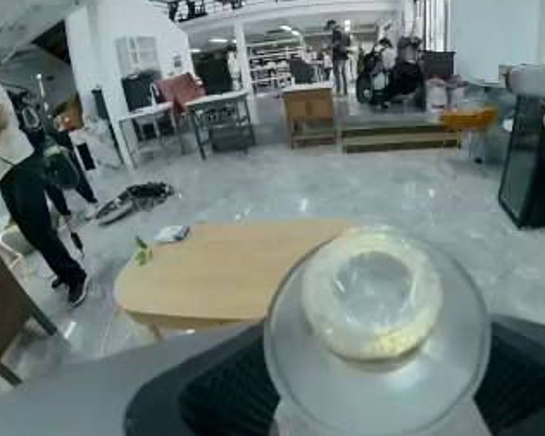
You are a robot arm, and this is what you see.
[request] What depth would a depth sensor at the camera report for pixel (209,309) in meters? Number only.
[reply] 0.86
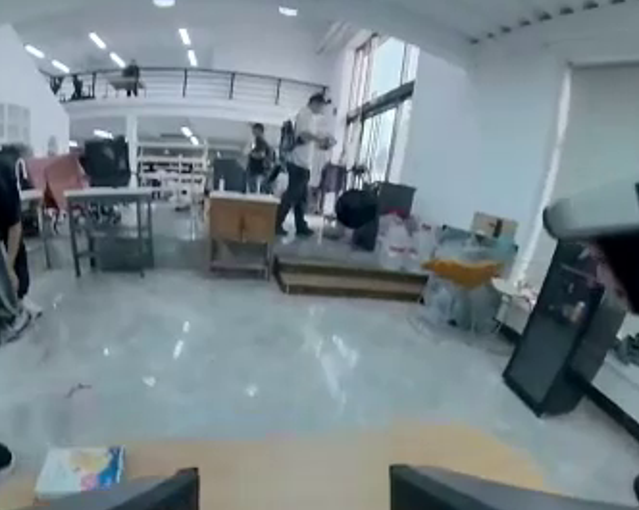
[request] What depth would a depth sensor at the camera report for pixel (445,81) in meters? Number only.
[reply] 3.76
